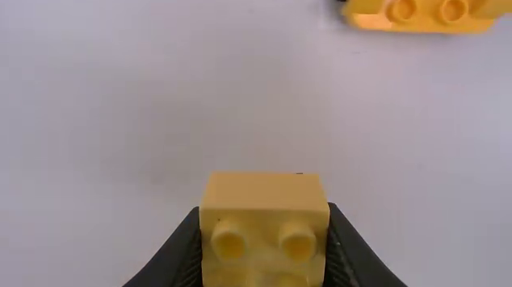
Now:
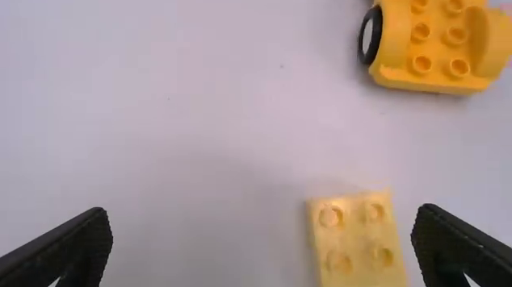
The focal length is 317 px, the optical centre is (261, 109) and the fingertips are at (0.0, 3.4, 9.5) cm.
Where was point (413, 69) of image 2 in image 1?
[392, 16]
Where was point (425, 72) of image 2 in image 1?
[406, 20]
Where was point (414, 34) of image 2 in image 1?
out of view
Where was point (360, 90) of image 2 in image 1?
[332, 32]
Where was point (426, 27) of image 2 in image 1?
out of view
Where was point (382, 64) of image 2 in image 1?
[354, 11]
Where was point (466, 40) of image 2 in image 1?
out of view
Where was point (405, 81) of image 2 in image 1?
[383, 30]
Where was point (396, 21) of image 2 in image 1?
out of view
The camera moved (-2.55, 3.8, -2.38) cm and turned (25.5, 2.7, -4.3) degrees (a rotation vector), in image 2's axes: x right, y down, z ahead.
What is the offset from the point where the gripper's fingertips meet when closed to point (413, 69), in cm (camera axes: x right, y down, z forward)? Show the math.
Match in image 1: (392, 16)
Lens distortion: small
With the camera's turn undone = (392, 16) rotated by (-25.5, -2.7, 4.3) degrees = (373, 169)
Disparity in y = 169 - 69 = 100 px
Pixels from centre = 169 - 109 = 60 px
Depth = (focal length × move down - pixels from centre × move ahead) / disparity = (317 × 3.8 - 60 × (-2.38)) / 100 = (1204.6 - (-142.8)) / 100 = 1347.4 / 100 = 13.5 cm
Right of the camera = (x - centre x) × depth / focal length = (413 - 261) × 13.5 / 317 = 6.5 cm
Down from the camera = (y - centre y) × depth / focal length = (69 - 109) × 13.5 / 317 = -1.7 cm
From the fingertips = (right, down, depth) - fingertips = (6.5, -1.7, 13.5) - (0.0, 3.4, 9.5) = (6.5, -5.1, 4.0) cm
Would the fingertips close on that exact spot? no
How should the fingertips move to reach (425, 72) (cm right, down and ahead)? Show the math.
Match in image 1: (406, 20)
Lens distortion: small
With the camera's turn undone = (406, 20) rotated by (-25.5, -2.7, 4.3) degrees = (387, 174)
Disparity in y = 174 - 72 = 102 px
Pixels from centre = 174 - 109 = 65 px
Depth = (focal length × move down - pixels from centre × move ahead) / disparity = (317 × 3.8 - 65 × (-2.38)) / 102 = (1204.6 - (-154.7)) / 102 = 1359.3 / 102 = 13.3 cm
Right of the camera = (x - centre x) × depth / focal length = (425 - 261) × 13.3 / 317 = 6.9 cm
Down from the camera = (y - centre y) × depth / focal length = (72 - 109) × 13.3 / 317 = -1.6 cm
From the fingertips = (right, down, depth) - fingertips = (6.9, -1.6, 13.3) - (0.0, 3.4, 9.5) = (6.9, -5.0, 3.8) cm
Would the fingertips close on that exact spot? no
